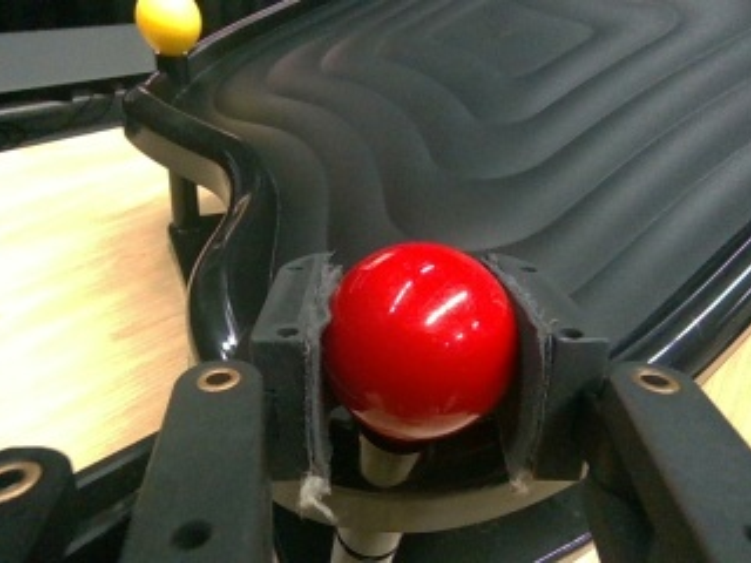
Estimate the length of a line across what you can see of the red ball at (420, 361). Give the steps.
Physical size ~ 3.3 cm
Endpoints: (420, 245), (420, 439)
Size in the image = 439 - 245 = 194 px
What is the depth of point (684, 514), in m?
0.05
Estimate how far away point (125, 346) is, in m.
0.26
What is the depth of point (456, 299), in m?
0.08
